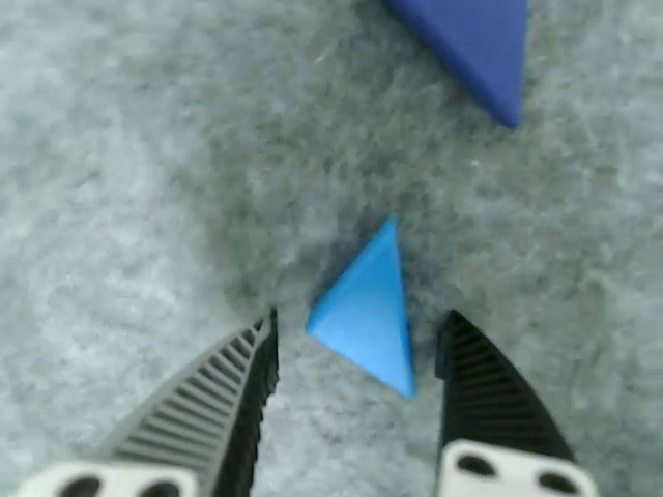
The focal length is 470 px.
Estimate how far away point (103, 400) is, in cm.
13.5
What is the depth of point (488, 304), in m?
0.122
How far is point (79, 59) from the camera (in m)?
0.107
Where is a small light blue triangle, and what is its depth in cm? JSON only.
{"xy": [365, 316], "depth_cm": 11.5}
